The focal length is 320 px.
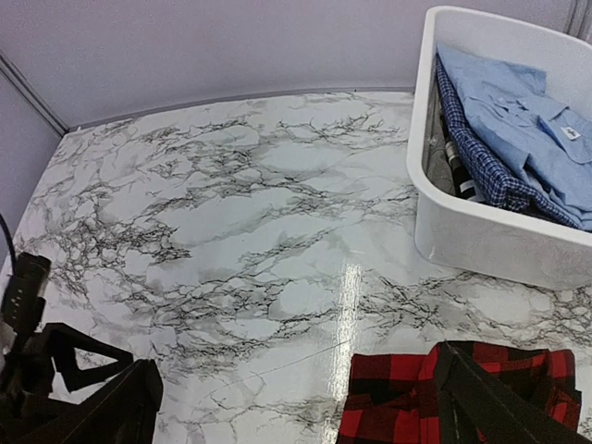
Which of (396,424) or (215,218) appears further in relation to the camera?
(215,218)

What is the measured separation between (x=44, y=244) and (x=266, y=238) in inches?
19.21

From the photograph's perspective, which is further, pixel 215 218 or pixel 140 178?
pixel 140 178

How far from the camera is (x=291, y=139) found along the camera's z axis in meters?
0.497

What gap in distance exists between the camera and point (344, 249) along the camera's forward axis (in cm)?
38.8

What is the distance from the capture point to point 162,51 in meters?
0.517

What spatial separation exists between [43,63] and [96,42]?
0.204m

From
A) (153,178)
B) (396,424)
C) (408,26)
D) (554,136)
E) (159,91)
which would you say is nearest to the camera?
(396,424)

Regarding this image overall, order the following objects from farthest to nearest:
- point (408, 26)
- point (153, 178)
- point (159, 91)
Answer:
point (159, 91)
point (153, 178)
point (408, 26)

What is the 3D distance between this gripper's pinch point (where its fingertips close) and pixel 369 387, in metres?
0.236

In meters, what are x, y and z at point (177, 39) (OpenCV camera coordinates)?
(-0.201, -0.326, 0.491)

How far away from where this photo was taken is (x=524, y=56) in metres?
0.334

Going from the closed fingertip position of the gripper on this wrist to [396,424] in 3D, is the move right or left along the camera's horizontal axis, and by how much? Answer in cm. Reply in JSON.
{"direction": "right", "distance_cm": 10.2}

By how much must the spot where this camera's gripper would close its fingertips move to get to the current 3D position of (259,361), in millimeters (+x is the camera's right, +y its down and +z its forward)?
(-34, 111, 249)

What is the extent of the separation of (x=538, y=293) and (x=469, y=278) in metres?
0.098

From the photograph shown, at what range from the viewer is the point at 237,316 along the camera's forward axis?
1.230 feet

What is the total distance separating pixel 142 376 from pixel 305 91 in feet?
1.815

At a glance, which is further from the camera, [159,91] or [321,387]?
[159,91]

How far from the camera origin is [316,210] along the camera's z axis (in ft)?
1.388

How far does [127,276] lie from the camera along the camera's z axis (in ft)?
1.447

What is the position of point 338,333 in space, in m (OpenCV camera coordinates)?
(0.056, 0.127, 0.339)

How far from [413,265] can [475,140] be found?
167 mm

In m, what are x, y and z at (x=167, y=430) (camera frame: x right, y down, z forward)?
(-0.149, 0.261, 0.317)

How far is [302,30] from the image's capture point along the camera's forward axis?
0.456 metres

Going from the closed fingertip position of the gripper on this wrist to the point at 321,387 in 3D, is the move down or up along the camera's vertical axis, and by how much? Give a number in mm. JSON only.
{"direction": "down", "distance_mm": 130}

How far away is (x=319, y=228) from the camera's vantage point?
1.343 ft

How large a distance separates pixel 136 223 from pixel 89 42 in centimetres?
40.3
